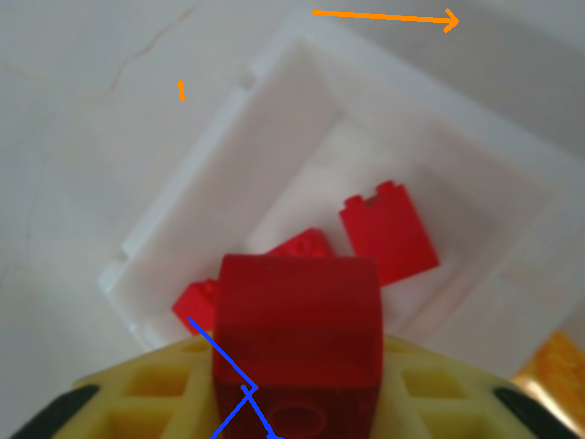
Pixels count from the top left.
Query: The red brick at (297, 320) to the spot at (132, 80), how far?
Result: I get 25.6 cm.
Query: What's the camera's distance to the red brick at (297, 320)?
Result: It's about 6.6 cm away.
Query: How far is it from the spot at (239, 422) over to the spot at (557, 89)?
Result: Best guess: 19.6 cm.
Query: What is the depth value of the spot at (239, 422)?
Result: Its depth is about 7.3 cm.
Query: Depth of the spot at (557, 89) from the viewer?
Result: It's 16.9 cm away.
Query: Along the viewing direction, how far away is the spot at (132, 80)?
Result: It's roughly 26.1 cm from the lens.
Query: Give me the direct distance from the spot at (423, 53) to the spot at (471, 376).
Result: About 17.5 cm.
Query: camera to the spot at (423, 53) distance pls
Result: 19.1 cm.
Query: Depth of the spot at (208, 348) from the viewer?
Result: The camera is 8.0 cm from the spot at (208, 348).
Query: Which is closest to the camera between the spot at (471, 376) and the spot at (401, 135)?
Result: I'd say the spot at (471, 376).
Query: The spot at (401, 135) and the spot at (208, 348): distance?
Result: Close to 11.8 cm.
